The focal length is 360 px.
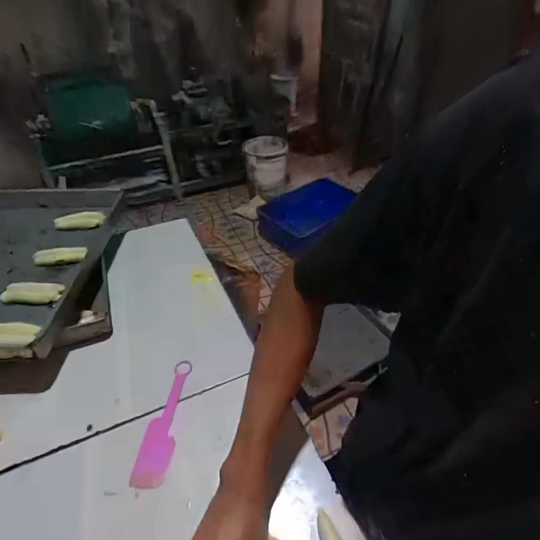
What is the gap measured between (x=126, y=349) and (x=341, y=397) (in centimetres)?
98.1

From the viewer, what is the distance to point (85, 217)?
809 millimetres

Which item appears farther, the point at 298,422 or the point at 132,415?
the point at 132,415

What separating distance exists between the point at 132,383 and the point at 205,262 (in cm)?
38.7

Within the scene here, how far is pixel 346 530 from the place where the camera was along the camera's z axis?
1.362 ft

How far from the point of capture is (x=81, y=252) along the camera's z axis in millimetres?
706

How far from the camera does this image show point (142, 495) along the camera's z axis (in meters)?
0.46

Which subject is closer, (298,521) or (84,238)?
(298,521)

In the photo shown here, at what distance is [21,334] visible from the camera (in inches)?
22.41

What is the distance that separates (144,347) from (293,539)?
0.46 metres

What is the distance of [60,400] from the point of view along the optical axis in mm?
718

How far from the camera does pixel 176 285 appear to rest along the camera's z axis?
1045 millimetres

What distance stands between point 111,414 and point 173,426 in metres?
0.33

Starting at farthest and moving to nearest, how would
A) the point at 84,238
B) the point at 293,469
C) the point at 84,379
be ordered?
the point at 84,238, the point at 84,379, the point at 293,469

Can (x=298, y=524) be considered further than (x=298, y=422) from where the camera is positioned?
No

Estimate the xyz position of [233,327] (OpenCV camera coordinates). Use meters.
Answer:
(-0.079, 0.122, 0.775)

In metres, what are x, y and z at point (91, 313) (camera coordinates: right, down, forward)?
(-0.329, 0.080, 0.670)

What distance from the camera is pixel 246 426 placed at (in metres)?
0.41

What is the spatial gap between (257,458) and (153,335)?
0.43 meters

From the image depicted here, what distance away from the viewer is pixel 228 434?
49.8cm

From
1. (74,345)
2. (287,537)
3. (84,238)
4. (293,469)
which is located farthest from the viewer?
(84,238)

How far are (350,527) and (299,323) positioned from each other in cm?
23.9

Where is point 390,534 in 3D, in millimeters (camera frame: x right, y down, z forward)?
(135, 296, 406)
